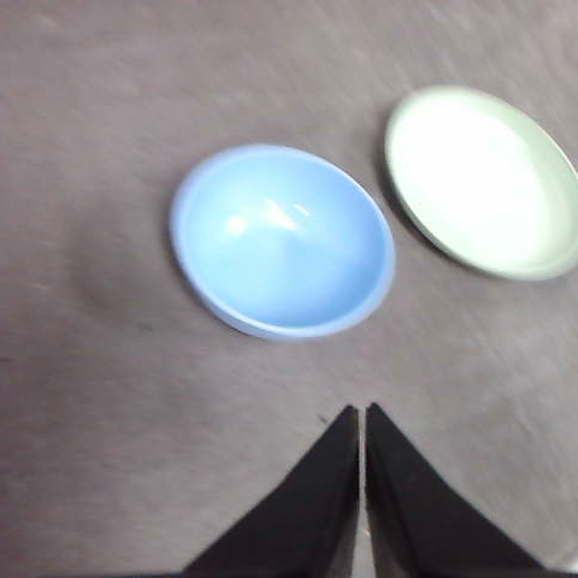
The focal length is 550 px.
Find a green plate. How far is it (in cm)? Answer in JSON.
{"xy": [489, 187], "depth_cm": 50.1}
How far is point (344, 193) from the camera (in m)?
0.384
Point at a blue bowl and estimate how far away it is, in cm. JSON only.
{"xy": [283, 243], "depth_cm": 38.7}
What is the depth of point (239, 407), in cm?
33.3
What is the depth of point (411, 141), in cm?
48.1
